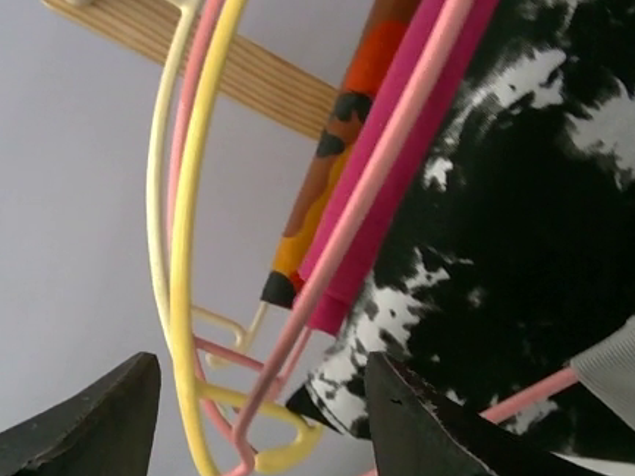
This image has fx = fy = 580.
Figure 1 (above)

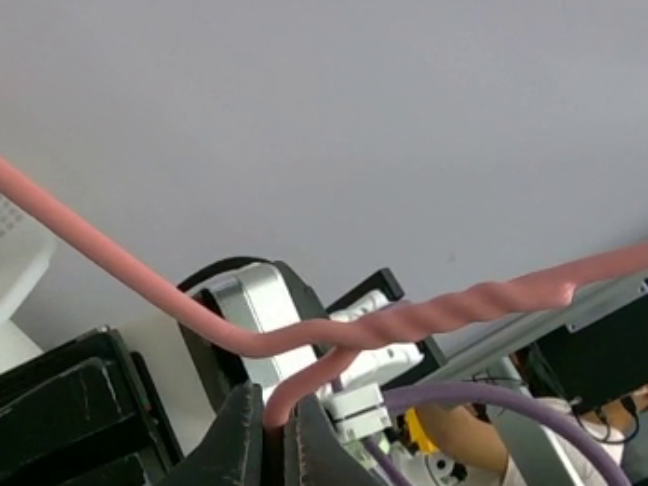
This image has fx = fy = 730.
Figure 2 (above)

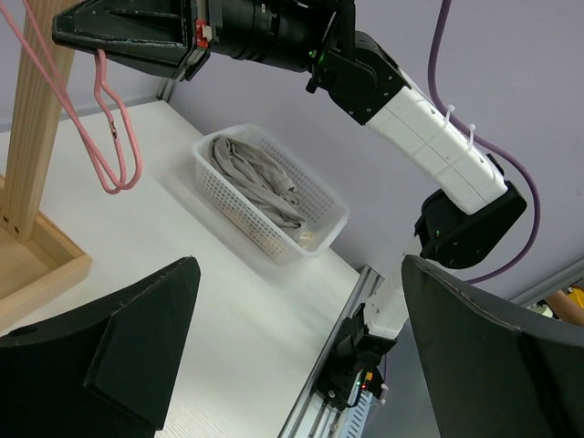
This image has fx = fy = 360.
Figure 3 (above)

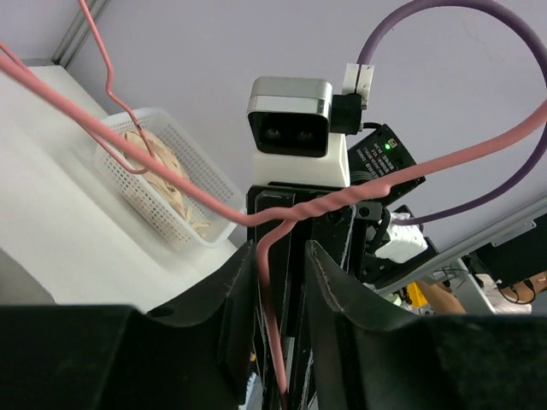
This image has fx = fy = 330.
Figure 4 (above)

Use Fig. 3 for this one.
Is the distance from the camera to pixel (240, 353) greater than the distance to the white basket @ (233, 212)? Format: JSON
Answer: {"value": false}
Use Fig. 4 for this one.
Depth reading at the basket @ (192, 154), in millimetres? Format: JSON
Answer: {"value_mm": 875}
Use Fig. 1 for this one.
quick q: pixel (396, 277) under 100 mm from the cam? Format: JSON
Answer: {"value": false}
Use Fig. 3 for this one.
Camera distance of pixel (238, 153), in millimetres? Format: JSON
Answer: {"value_mm": 777}
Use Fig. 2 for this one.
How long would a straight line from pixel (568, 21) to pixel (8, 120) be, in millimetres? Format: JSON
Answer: {"value_mm": 598}
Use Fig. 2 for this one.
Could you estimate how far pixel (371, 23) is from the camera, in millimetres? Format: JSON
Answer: {"value_mm": 758}
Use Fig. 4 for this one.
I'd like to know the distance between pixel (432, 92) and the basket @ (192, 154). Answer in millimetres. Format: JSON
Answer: {"value_mm": 589}
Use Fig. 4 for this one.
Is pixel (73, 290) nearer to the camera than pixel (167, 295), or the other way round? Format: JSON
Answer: {"value": "pixel (73, 290)"}
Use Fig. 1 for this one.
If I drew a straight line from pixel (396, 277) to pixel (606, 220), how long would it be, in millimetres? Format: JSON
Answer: {"value_mm": 89}
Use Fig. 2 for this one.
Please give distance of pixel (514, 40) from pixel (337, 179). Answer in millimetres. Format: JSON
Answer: {"value_mm": 229}
